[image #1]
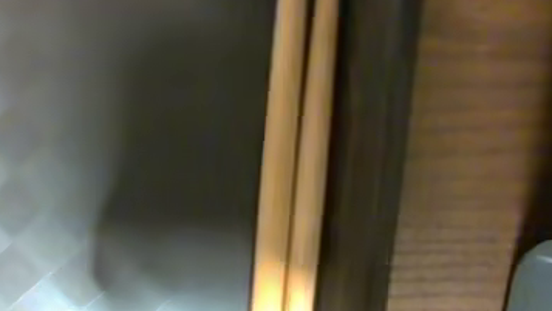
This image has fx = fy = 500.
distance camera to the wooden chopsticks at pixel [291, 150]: 122 mm.
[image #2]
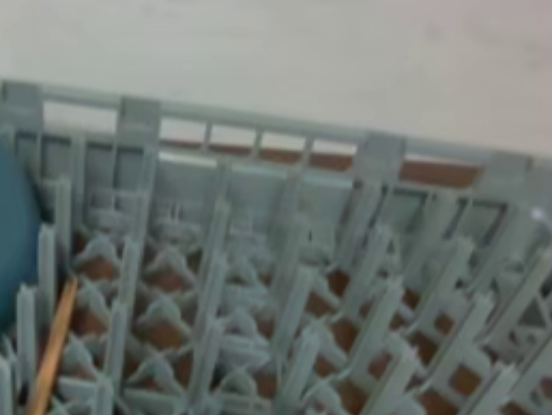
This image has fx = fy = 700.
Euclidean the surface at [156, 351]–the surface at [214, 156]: 185 mm.
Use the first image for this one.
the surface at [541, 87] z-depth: 130 mm.
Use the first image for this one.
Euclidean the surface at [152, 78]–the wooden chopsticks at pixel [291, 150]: 37 mm.
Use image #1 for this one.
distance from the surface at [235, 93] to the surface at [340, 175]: 32 mm.
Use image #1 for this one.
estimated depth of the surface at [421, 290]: 127 mm.
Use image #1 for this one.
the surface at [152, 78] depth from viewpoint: 119 mm.
